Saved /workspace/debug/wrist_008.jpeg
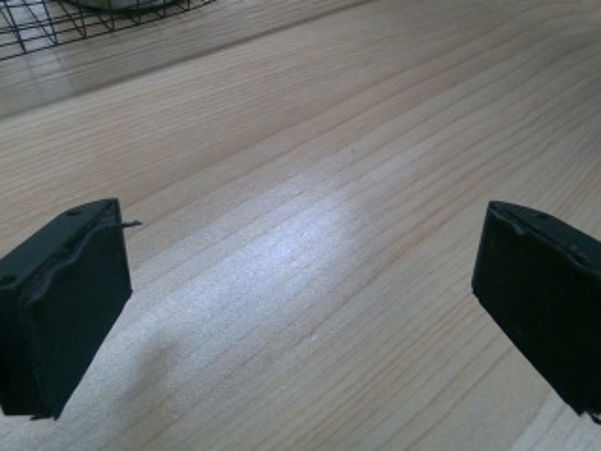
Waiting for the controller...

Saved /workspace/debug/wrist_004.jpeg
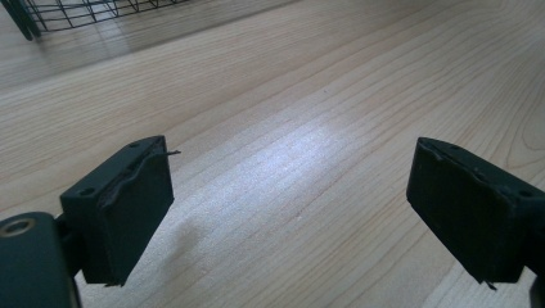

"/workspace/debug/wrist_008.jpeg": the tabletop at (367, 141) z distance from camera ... 0.19 meters
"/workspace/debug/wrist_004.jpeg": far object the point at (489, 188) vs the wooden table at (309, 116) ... the wooden table at (309, 116)
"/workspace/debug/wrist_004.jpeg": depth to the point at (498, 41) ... 0.24 meters
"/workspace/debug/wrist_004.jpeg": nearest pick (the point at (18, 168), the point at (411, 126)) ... the point at (18, 168)
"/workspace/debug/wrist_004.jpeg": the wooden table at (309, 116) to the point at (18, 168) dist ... 0.15 meters
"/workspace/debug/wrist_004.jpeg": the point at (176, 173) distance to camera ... 0.14 meters
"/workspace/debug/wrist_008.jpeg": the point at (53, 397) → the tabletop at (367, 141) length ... 0.16 meters
